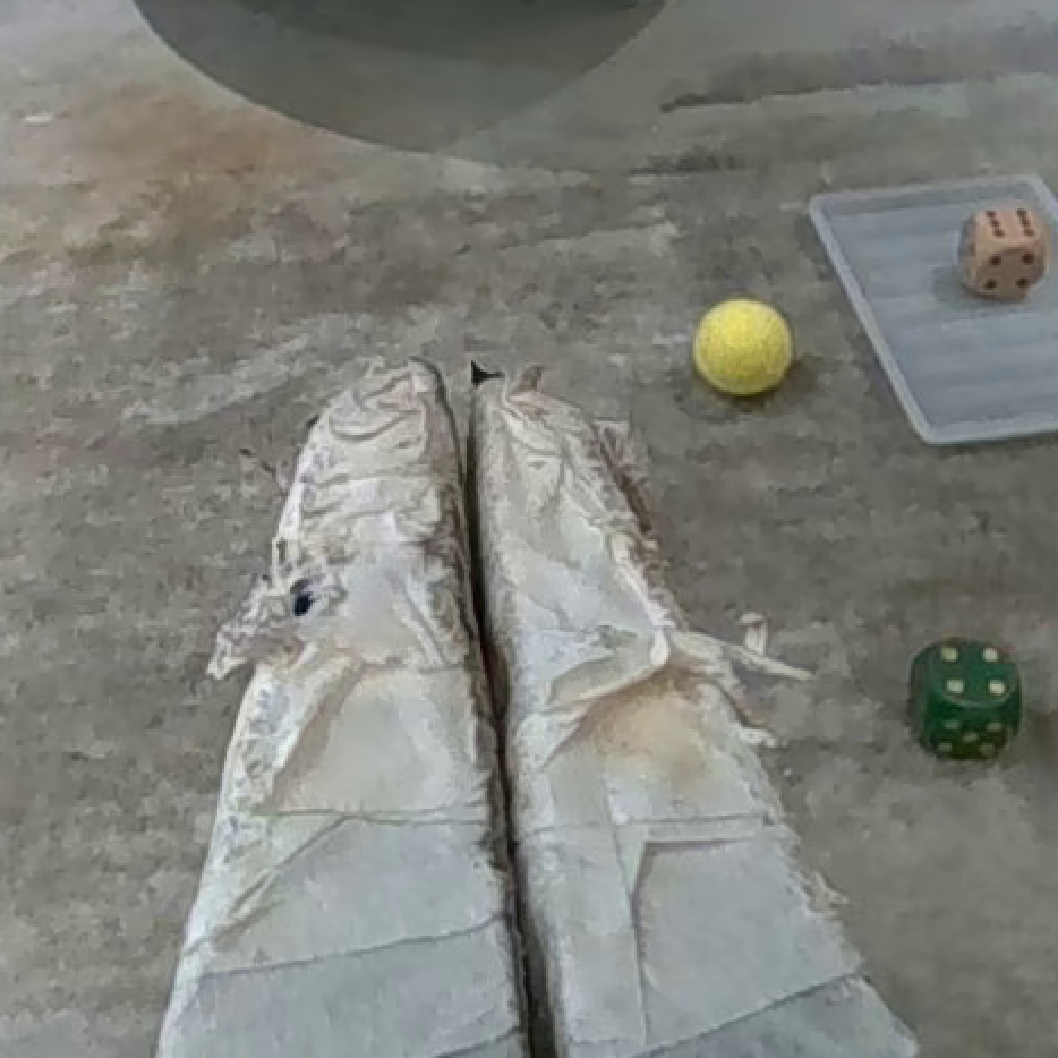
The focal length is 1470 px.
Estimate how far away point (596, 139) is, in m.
1.228
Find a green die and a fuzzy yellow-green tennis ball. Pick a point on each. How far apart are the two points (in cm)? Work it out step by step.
Green die: pixel (966, 678), depth: about 79.0 cm
Fuzzy yellow-green tennis ball: pixel (744, 334), depth: about 98.8 cm
Gap in the image plane: about 22.1 cm
Depth gap = 98.8 - 79.0 = 19.8 cm
Straight-line distance = sqrt(gap in the image plane^2 + depth gap^2) = sqrt(22.1^2 + 19.8^2) = 29.7 cm
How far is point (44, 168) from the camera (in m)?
1.305
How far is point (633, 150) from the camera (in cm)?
120.7
